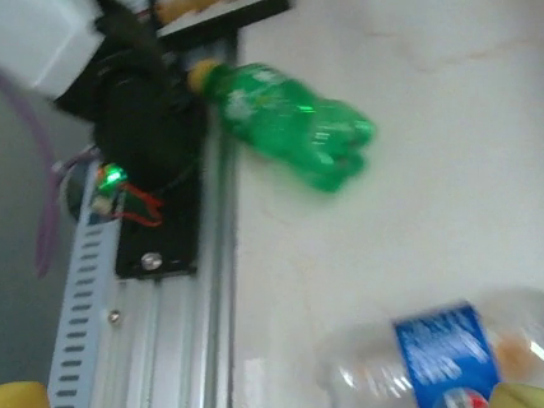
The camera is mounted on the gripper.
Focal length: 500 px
**Which has the larger distance to the camera, the green bottle at (289, 129) or the blue-labelled bottle at (468, 358)?**
The green bottle

**What's the 3D distance the blue-labelled bottle at (468, 358) to the spot at pixel (436, 86)?**
225 mm

**At what distance from the camera does the spot at pixel (424, 114) appear?**
381 mm

**What is the distance between the camera and the spot at pixel (511, 52)?**
384 mm

